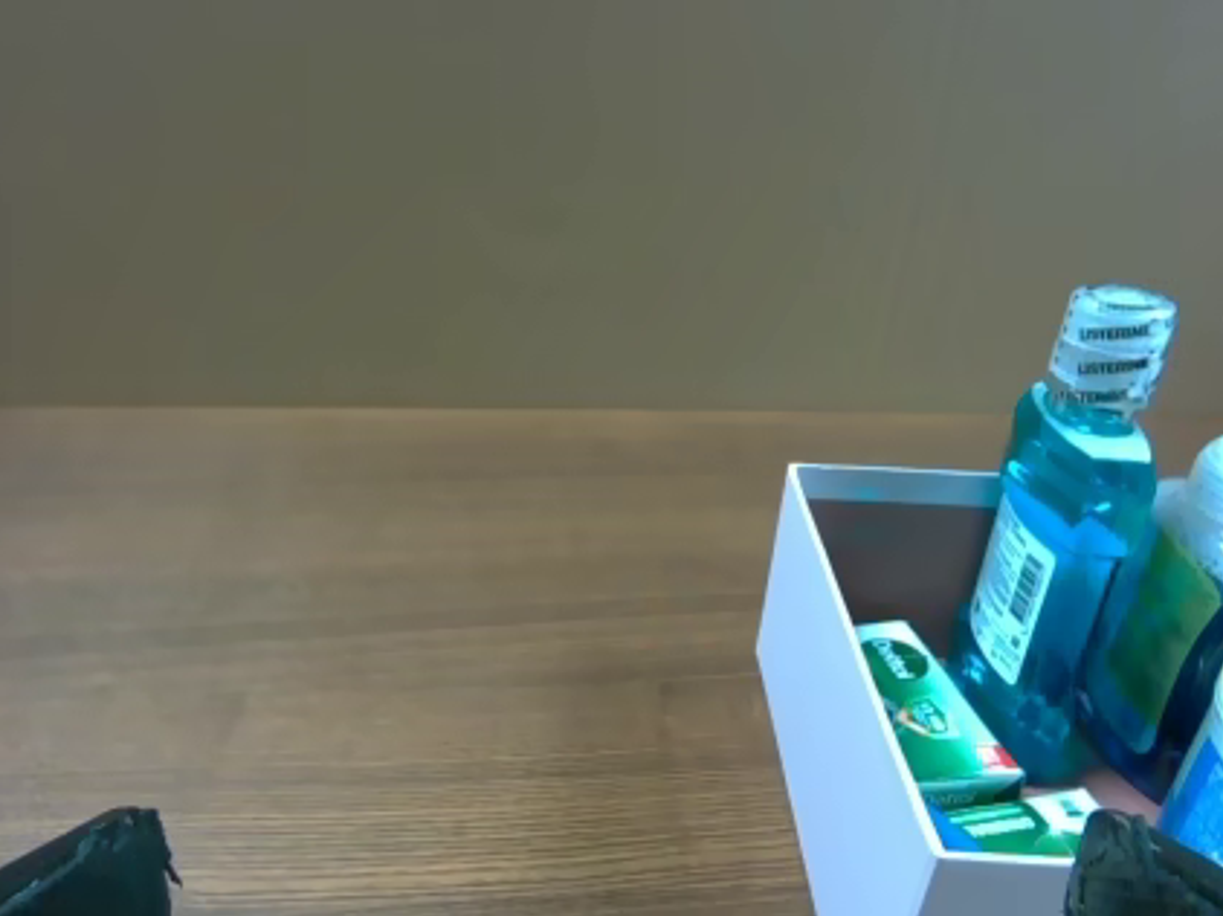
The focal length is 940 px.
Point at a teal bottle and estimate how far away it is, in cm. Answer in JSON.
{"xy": [1070, 531], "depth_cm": 30.4}
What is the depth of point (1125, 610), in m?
0.338
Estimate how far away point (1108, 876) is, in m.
0.088
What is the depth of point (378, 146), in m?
0.532
